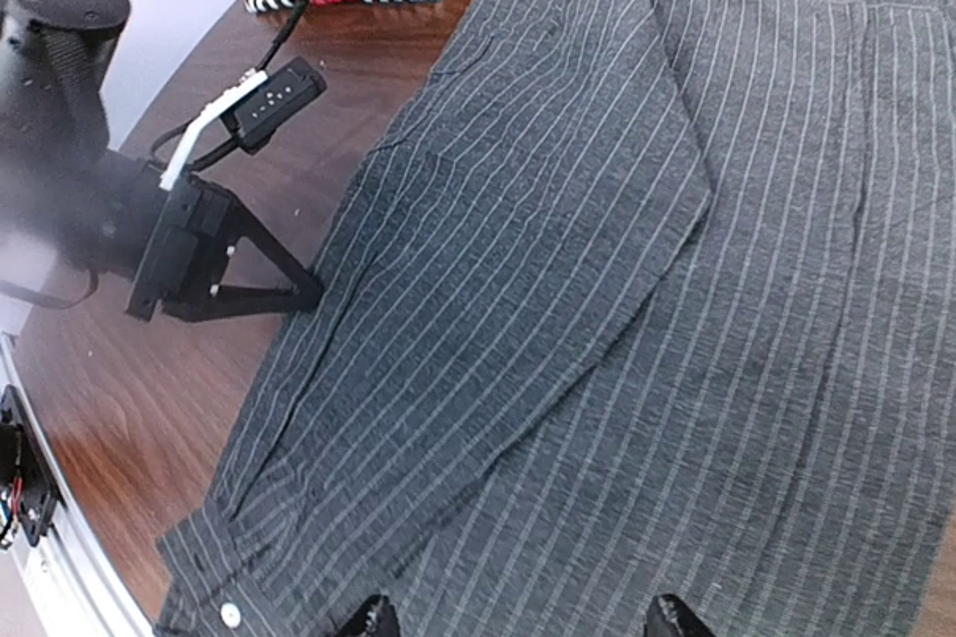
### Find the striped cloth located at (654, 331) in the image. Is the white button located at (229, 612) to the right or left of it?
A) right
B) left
B) left

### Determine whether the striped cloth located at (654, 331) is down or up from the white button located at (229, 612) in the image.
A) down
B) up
B) up

